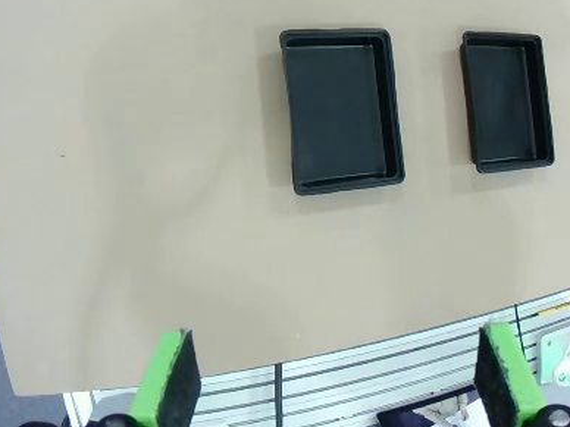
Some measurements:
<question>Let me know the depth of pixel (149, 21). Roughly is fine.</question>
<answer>57 centimetres</answer>
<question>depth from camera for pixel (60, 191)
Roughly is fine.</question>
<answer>56 centimetres</answer>
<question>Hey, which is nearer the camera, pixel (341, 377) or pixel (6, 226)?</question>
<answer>pixel (6, 226)</answer>
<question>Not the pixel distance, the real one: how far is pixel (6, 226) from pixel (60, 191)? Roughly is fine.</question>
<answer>8 centimetres</answer>
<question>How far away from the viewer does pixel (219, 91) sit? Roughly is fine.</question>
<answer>59 centimetres</answer>
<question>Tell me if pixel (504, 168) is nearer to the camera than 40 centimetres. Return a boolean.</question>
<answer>false</answer>
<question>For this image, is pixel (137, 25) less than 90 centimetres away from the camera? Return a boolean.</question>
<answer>true</answer>
